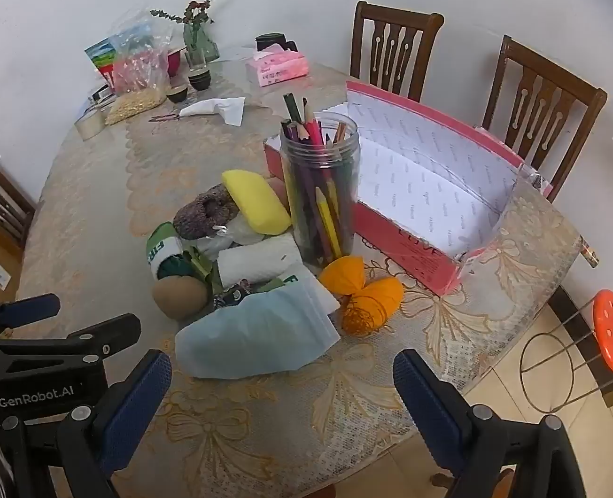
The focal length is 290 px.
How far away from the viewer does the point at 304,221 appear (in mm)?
243

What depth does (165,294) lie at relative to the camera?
23.6cm

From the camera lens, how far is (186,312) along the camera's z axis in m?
0.240

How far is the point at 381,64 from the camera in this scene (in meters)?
0.997

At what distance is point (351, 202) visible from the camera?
236mm

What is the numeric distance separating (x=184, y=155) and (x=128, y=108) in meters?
0.403

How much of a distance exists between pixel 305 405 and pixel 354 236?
179 mm

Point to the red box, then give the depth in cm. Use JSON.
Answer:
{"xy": [419, 247], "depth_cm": 23.7}

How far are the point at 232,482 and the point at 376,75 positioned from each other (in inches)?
52.16

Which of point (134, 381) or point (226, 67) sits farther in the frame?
point (226, 67)

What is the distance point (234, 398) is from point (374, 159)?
34.4 cm

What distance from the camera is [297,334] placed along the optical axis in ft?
0.636

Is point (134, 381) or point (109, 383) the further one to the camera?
point (109, 383)

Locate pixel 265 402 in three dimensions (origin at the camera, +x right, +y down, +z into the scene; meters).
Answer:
(-0.031, 0.122, 0.206)

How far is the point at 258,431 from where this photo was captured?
0.191 metres

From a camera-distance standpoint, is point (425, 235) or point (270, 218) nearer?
point (270, 218)

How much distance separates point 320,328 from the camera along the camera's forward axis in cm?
19.2

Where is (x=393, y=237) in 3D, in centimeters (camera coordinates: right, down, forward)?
(8.0, -1.1, 25.8)
